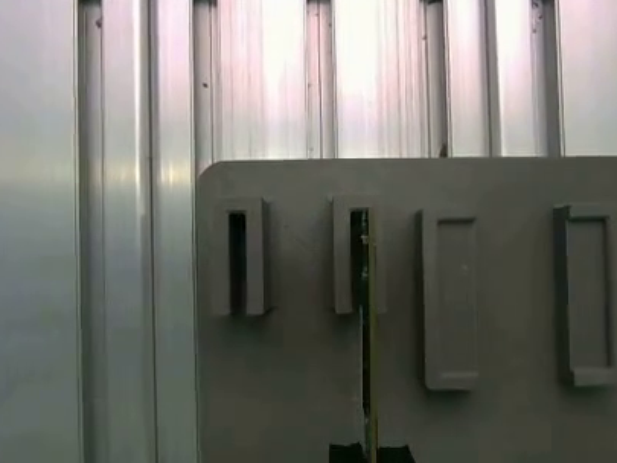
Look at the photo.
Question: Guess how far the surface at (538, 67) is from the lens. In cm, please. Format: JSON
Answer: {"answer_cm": 21.1}

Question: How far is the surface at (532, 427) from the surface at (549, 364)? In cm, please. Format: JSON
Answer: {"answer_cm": 2.1}

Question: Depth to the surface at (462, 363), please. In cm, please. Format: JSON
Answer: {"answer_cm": 18.9}

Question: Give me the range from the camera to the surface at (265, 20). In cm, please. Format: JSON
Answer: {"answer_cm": 21.2}

